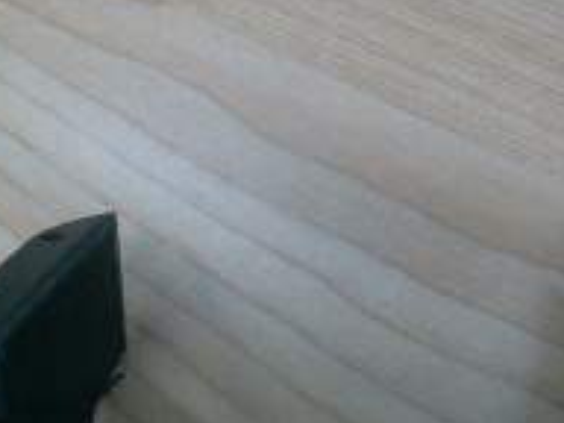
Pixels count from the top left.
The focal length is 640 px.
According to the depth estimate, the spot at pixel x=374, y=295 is 4 inches from the camera.
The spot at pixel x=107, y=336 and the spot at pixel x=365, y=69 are 3 inches apart.
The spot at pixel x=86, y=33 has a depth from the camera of 5 inches.
